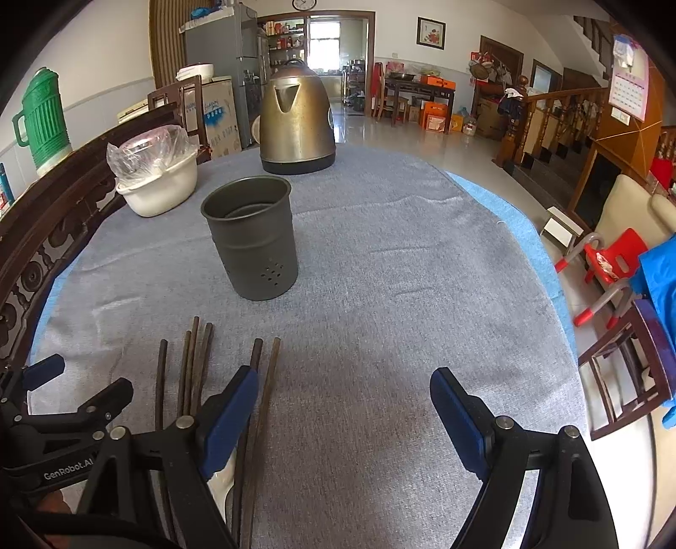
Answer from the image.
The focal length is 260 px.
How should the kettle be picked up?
By its handle, keeping it level
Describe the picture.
Black gripper jaws reach over a cloth-covered table with chopsticks, a dark grey holder, a gold kettle and a white bowl, in a home with a staircase behind.
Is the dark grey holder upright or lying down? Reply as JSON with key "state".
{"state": "upright"}
Pixel column 394, row 232 and the grey metal holder located at column 251, row 240: distance? (Unit: m)
0.183
Less than 0.4 m from the camera: is that where pixel column 199, row 270 is?
yes
In terms of depth, which comes first from the camera: pixel column 246, row 346 or pixel column 312, row 137?
pixel column 246, row 346
